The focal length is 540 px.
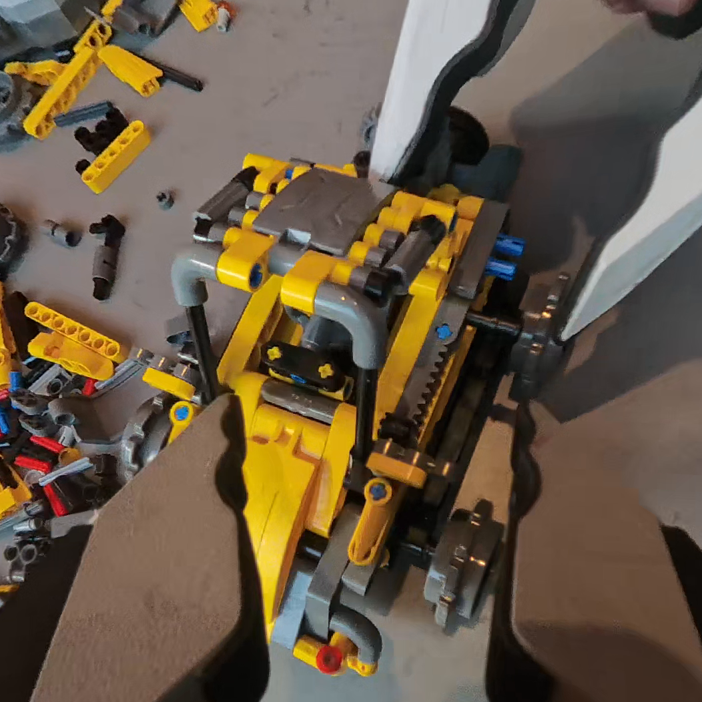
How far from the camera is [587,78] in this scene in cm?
24.6

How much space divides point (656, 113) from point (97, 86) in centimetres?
26.9

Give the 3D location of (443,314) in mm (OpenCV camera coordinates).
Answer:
(26, -8, 153)

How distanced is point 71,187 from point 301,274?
22.0 cm

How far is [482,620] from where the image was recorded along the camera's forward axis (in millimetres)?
164

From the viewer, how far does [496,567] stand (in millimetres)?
153

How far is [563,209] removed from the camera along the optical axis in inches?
8.78

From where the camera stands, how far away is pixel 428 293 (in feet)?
0.490

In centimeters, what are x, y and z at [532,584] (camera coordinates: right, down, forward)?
(2.7, 3.5, 7.3)

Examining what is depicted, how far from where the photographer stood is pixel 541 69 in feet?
0.832

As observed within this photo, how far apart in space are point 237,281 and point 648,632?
0.334 feet

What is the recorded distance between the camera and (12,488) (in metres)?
0.225

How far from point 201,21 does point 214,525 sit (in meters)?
0.296

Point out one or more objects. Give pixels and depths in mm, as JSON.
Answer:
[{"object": "grey table", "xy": [676, 503], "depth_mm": 166}]

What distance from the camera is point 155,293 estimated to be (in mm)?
253
